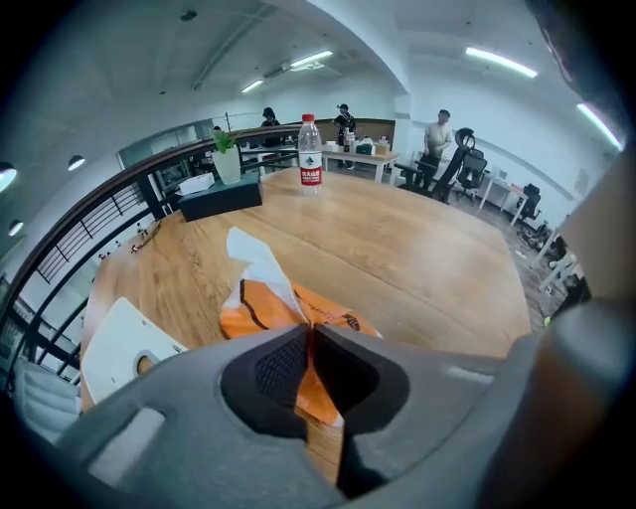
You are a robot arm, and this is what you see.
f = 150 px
> How far from the spot at pixel (420, 255) is the spot at pixel (421, 146)?
Options: 493.6 centimetres | 248.2 centimetres
493.6 centimetres
> Give the depth of the spot at pixel (234, 120) relative to the camera.
Options: 381.1 centimetres | 587.9 centimetres
381.1 centimetres
> how much farther is the spot at pixel (421, 146) compared to the spot at pixel (420, 255)
Options: 465.7 centimetres | 286.3 centimetres
286.3 centimetres
> So how far away from us is the spot at pixel (306, 151) in this picture?
Options: 19.7 centimetres | 35.9 centimetres
35.9 centimetres
